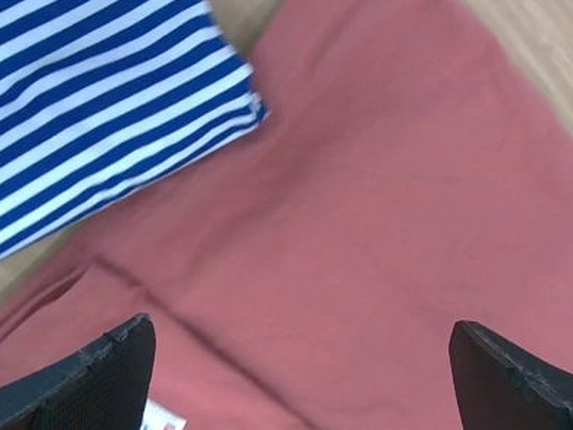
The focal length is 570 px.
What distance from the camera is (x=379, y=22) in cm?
27.8

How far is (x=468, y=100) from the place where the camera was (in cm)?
29.6

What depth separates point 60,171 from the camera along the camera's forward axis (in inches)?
8.68

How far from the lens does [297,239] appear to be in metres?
0.28

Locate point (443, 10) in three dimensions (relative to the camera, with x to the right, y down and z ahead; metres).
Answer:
(0.078, -0.101, 0.285)

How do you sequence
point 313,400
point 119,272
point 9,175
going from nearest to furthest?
point 9,175 → point 119,272 → point 313,400

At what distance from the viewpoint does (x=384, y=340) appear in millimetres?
305

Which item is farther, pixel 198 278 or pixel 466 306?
pixel 466 306

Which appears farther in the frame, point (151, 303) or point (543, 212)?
point (543, 212)

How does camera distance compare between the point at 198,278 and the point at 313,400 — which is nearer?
the point at 198,278

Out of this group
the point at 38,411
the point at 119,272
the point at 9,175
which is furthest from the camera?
the point at 119,272

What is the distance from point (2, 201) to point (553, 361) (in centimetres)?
31.2

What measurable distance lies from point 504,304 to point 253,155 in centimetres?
17.0

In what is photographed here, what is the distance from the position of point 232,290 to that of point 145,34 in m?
0.12

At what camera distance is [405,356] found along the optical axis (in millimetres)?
310

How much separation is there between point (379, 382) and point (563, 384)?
227mm

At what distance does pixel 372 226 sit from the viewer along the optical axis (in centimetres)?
29.3

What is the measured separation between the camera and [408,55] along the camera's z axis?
28.4cm

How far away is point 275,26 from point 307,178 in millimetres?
71

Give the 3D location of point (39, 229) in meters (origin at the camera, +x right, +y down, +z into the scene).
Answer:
(-0.097, 0.006, 0.229)

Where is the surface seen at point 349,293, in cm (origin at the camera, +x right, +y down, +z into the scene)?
(3.3, 4.1, 29.5)

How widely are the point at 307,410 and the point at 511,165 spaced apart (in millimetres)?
174

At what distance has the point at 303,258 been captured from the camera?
0.29 metres
